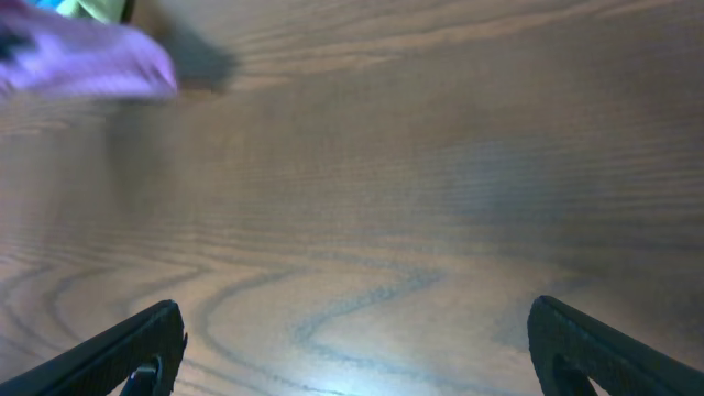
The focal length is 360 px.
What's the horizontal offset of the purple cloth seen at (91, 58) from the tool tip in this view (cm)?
19.6 centimetres left or so.
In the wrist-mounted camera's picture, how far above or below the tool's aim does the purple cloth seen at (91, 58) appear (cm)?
5.5 centimetres up in the wrist view.
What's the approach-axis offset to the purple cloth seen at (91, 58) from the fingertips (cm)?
21.3 centimetres.
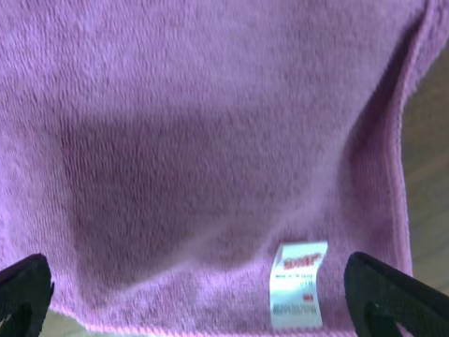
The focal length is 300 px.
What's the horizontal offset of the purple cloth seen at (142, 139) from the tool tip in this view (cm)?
2.1 centimetres left or so.
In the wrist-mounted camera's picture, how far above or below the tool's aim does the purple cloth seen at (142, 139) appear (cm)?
2.9 centimetres up in the wrist view.
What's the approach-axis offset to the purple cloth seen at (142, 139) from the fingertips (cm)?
4.8 centimetres.
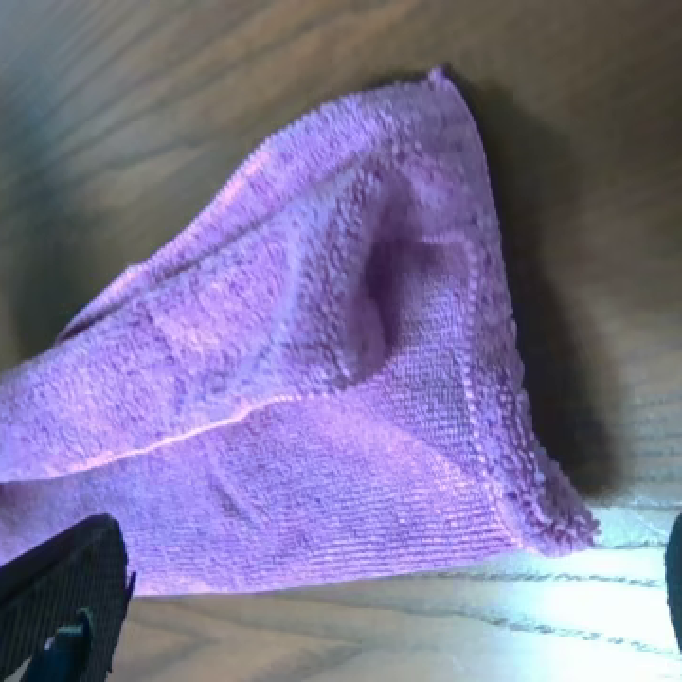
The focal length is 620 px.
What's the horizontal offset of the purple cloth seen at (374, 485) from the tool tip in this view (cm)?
0.4 centimetres left or so.
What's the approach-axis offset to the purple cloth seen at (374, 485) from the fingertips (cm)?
6.9 centimetres.
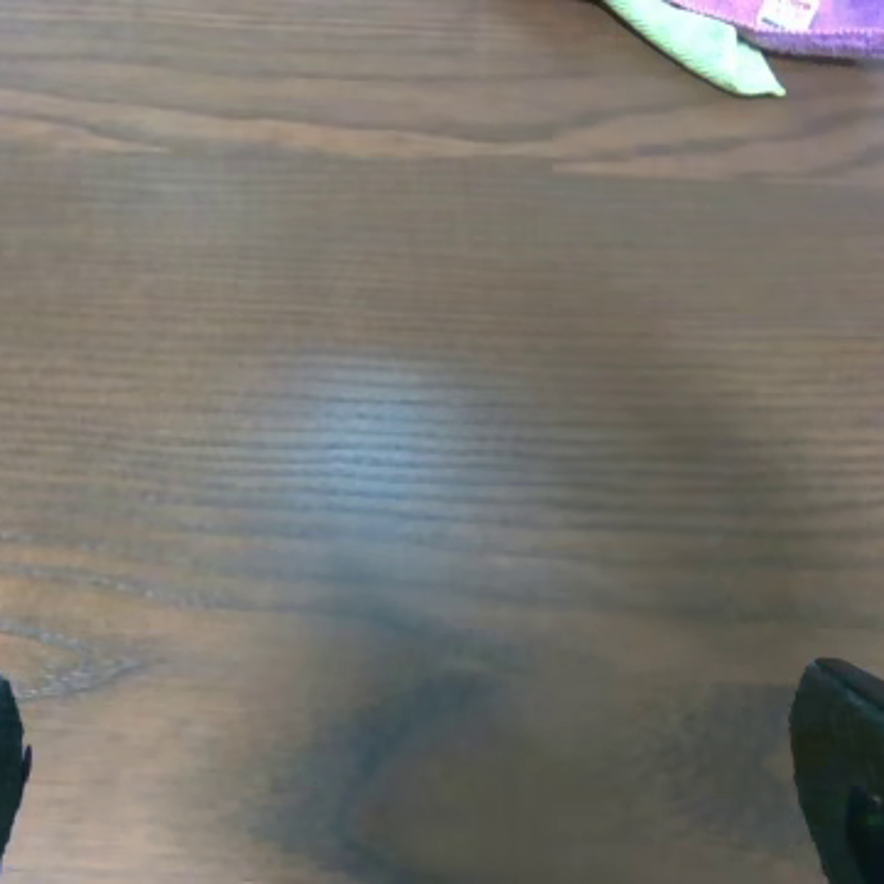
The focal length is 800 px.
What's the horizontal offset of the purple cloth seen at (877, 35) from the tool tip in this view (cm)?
19.0 centimetres right or so.
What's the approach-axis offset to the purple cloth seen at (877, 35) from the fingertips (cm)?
27.7 centimetres.
